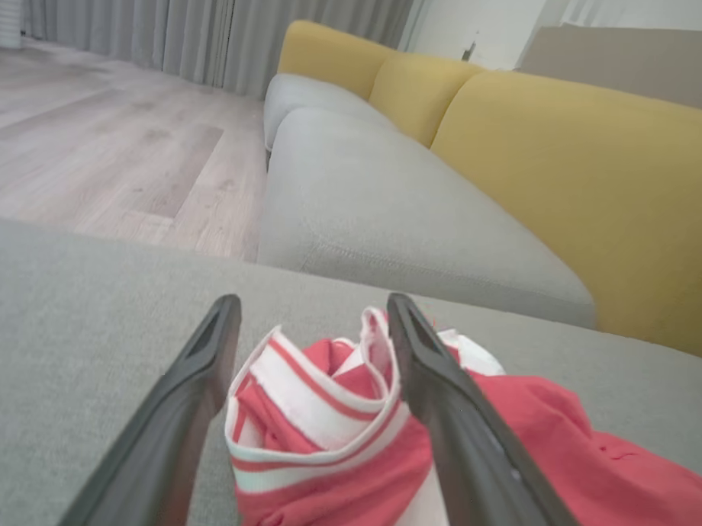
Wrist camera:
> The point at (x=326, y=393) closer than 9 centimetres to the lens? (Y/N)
N
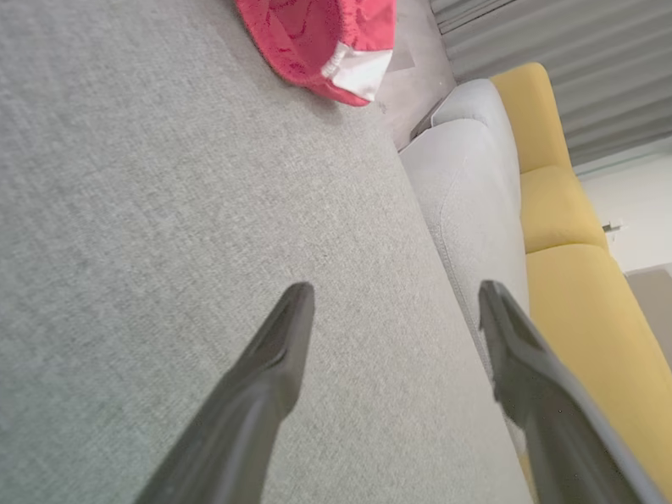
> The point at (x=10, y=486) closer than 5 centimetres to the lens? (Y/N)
N
